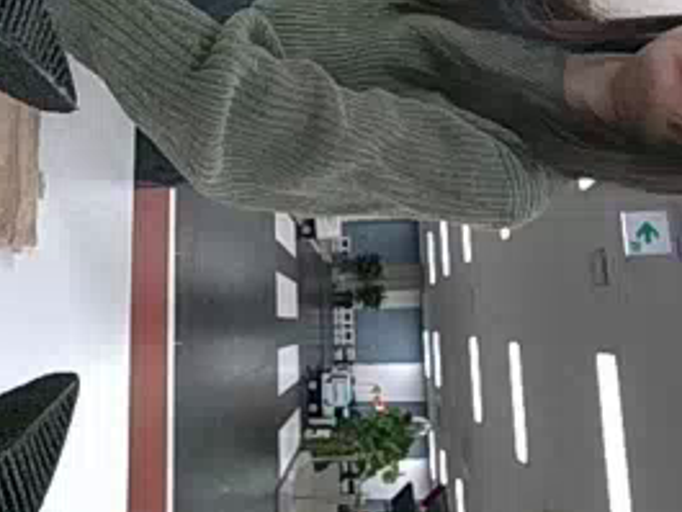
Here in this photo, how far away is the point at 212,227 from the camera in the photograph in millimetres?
4037

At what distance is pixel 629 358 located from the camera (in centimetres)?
370.2

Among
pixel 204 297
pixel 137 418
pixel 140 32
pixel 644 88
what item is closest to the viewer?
pixel 140 32

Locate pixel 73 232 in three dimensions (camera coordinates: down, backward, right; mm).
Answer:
(-22, -506, -253)

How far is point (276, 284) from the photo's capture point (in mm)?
6820

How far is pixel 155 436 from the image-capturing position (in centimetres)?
290.3

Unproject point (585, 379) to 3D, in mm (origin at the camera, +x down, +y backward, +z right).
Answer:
(943, -4460, 1855)

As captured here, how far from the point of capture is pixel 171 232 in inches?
126.33

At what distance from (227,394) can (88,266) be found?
157.13 inches

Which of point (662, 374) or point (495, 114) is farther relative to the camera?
point (662, 374)

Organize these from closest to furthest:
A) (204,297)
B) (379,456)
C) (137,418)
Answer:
(137,418), (204,297), (379,456)

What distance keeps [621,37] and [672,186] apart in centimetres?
17.7

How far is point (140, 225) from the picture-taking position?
275.5 cm

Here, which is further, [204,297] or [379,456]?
[379,456]

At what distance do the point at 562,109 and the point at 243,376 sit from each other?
455.3cm

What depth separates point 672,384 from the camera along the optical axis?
3.181m

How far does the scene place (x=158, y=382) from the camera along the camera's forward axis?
9.682ft

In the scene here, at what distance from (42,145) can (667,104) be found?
0.592m

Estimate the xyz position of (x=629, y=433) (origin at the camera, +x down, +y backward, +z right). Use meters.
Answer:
(1.125, -3.722, 1.815)

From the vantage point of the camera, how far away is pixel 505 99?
24.21 inches

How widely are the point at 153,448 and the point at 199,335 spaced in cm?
95.7

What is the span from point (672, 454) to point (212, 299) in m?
2.939

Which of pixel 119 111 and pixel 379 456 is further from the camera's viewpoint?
pixel 379 456
